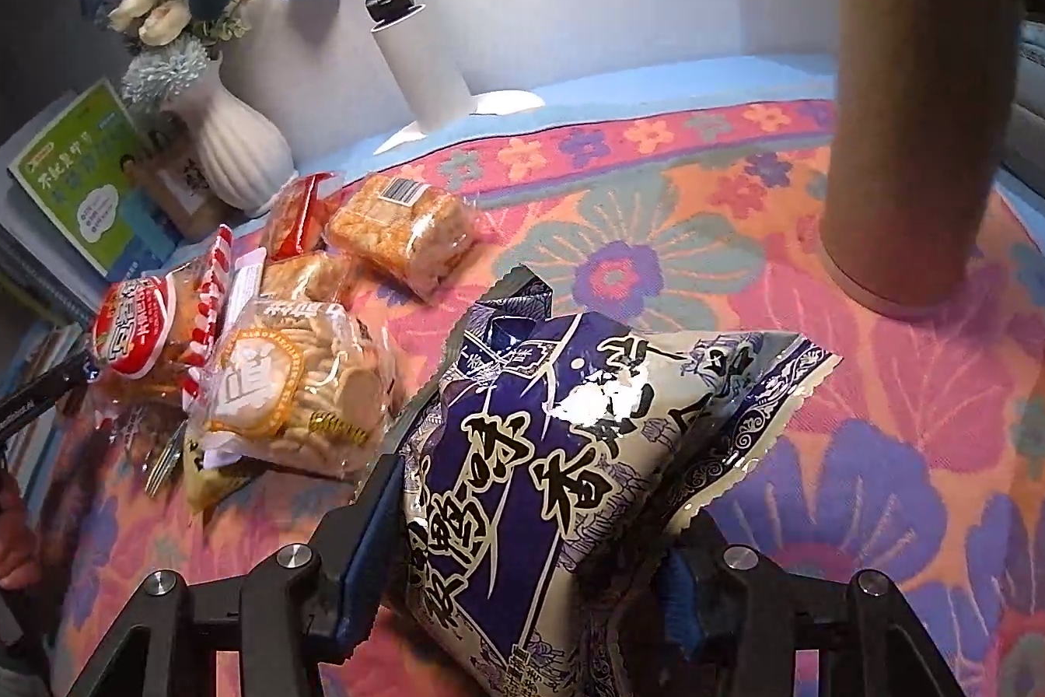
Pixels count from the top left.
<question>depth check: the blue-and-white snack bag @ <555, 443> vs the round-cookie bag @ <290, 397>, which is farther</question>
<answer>The round-cookie bag sits farther back.</answer>
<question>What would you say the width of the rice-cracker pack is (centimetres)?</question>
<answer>5.1 cm or so.</answer>
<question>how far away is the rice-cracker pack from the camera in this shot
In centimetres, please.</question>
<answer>Estimated at 22.6 cm.</answer>
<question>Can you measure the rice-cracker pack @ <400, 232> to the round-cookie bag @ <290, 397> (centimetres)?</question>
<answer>Looks like 10.1 cm.</answer>
